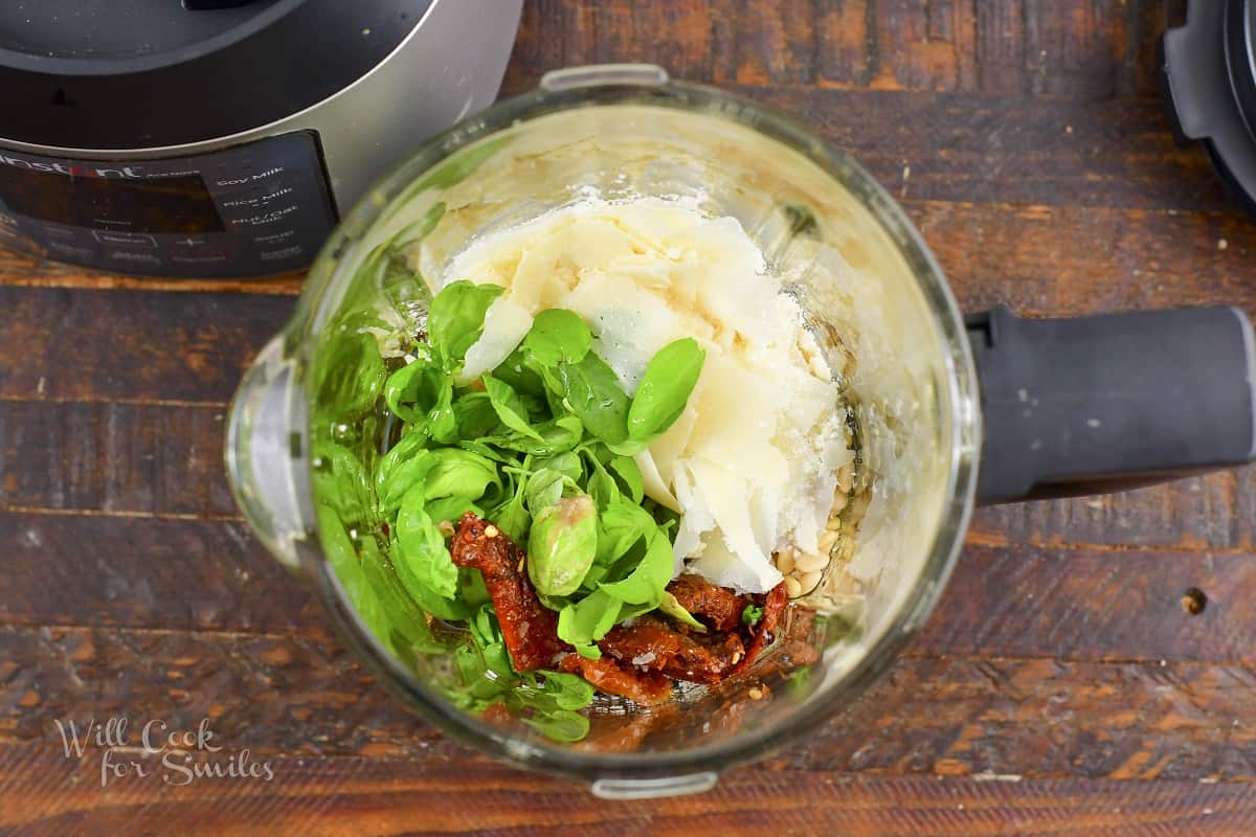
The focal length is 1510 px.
**Length of the shaved parmesan?
1) 18.4 centimeters
2) 10.8 centimeters**
2) 10.8 centimeters

**Need depth of the sun-dried tomato at pixel x=509, y=593 from the camera.
1) 17.2 centimeters
2) 37.0 centimeters
3) 25.3 centimeters**
2) 37.0 centimeters

